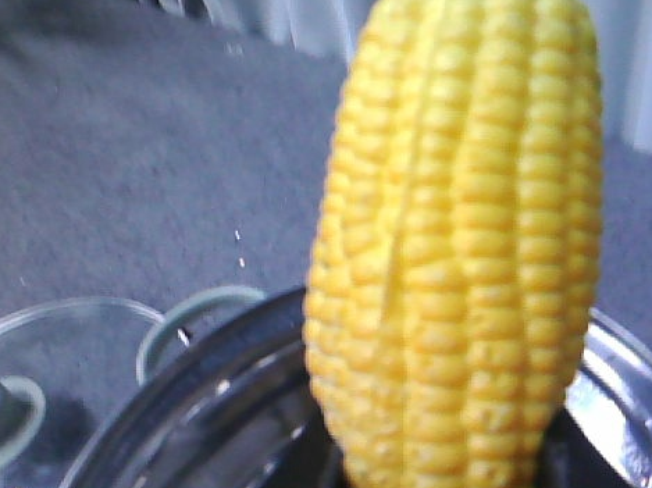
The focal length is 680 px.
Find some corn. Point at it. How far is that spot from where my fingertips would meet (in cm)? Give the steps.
Where the fingertips would meet: at (421, 434), depth ≈ 11.7 cm
Corn: at (453, 280), depth ≈ 7.8 cm
Ahead = object depth − fingertip depth = 7.8 − 11.7 = -3.9 cm
Right of the fingertips ≈ 0.3 cm
Down from the fingertips ≈ -2.8 cm
Distance = √(ahead² + right² + down²) = √((-3.9)² + 0.3² + (-2.8)²) = 4.8 cm
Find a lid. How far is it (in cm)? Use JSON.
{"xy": [29, 410], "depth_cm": 45.6}
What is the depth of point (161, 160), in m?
0.664
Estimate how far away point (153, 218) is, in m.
0.600
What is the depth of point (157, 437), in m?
0.286
